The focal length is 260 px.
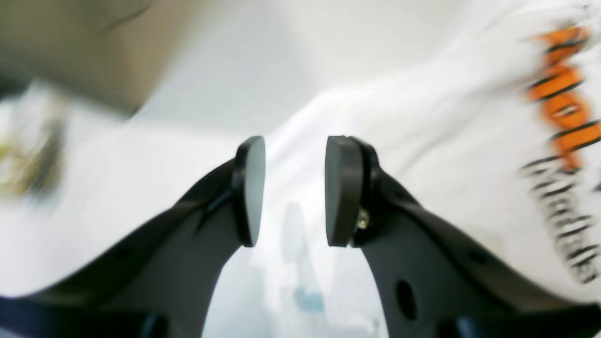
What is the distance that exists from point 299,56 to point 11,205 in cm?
32.3

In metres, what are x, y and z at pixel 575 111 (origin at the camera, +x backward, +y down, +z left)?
(-0.205, -0.050, -0.222)

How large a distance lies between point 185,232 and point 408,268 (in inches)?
2.49

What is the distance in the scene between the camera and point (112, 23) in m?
0.271

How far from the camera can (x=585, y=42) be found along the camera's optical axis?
0.214m

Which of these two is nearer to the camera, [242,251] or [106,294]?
[106,294]

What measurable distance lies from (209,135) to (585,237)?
0.316 meters

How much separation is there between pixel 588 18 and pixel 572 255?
0.206m

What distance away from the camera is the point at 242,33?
0.826 ft

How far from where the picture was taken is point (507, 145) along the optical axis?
207 millimetres

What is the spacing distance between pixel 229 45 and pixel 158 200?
163 mm

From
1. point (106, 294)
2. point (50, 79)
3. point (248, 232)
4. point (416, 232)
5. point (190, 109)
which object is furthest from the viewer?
point (190, 109)

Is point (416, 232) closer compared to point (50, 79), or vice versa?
point (416, 232)

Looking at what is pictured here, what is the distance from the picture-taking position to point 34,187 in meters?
0.243

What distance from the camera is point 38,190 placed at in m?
0.247

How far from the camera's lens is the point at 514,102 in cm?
21.2

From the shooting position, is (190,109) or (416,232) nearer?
(416,232)

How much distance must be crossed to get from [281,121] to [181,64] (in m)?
0.122

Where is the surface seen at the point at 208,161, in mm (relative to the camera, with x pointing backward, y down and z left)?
(-233, -10, 89)

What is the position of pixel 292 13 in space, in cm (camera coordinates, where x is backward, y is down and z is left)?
(-24.9, -15.5, 1.3)

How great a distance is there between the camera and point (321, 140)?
0.224 metres

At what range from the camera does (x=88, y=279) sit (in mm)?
51

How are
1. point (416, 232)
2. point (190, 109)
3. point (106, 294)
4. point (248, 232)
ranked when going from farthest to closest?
point (190, 109) > point (248, 232) > point (416, 232) > point (106, 294)
